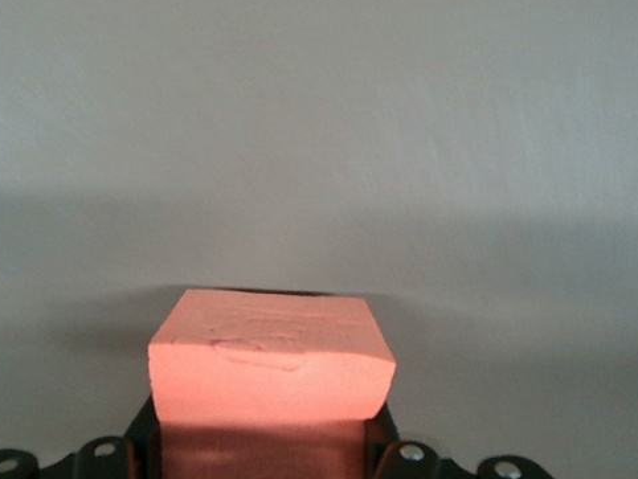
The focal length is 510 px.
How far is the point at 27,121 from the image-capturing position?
186 millimetres

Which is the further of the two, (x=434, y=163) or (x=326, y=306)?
(x=434, y=163)

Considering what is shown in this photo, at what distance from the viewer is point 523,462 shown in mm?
112

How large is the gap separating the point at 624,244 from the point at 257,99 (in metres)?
0.16

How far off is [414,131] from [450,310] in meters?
0.07

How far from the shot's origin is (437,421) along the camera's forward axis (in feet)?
0.70

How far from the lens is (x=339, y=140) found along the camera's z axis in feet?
0.65

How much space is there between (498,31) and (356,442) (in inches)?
6.33

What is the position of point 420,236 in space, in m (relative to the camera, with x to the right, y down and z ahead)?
(0.040, -0.001, 0.205)

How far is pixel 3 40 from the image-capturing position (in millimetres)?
182

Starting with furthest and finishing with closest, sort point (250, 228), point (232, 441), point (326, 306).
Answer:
point (250, 228), point (326, 306), point (232, 441)

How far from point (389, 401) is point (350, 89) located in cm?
12.5

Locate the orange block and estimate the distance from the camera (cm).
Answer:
[270, 364], 13.5 cm

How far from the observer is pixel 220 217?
196 mm

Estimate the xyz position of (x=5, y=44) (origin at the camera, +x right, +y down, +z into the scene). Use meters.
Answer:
(-0.115, -0.072, 0.182)

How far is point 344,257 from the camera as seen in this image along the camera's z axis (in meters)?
0.20

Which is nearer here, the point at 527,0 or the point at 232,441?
the point at 232,441

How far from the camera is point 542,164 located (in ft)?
0.68
